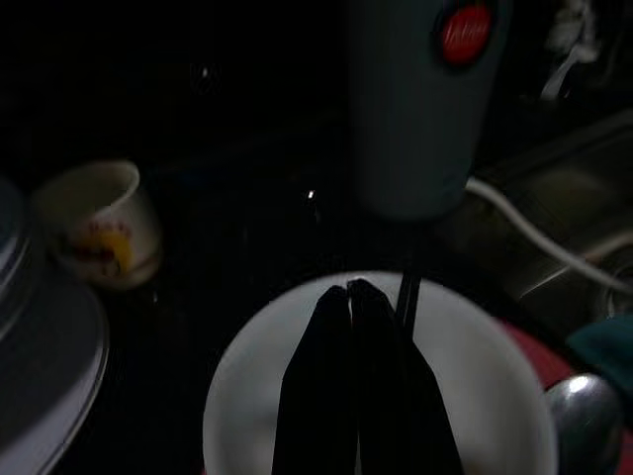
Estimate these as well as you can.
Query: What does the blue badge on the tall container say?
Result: The badge is red; it says JAPAN.
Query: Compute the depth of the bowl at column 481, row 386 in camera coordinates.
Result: 197 millimetres
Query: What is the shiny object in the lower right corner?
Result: It is a metal spoon.
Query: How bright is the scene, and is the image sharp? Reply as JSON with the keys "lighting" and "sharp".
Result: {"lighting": "very dim", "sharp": false}
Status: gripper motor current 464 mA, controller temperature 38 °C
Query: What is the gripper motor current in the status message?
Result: 464 mA
